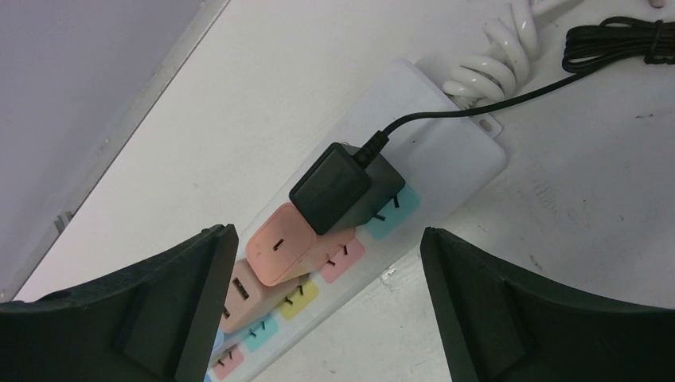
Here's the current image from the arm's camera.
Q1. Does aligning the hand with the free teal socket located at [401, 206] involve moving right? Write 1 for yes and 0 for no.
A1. 1

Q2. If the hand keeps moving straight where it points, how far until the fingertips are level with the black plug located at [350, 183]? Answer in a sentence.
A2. Along the tool axis, the black plug located at [350, 183] sits beyond the tool tip by 0.5 inches.

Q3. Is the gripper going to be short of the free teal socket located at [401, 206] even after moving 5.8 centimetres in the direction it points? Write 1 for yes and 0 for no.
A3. 0

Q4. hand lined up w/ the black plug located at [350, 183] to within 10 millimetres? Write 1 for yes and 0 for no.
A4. 0

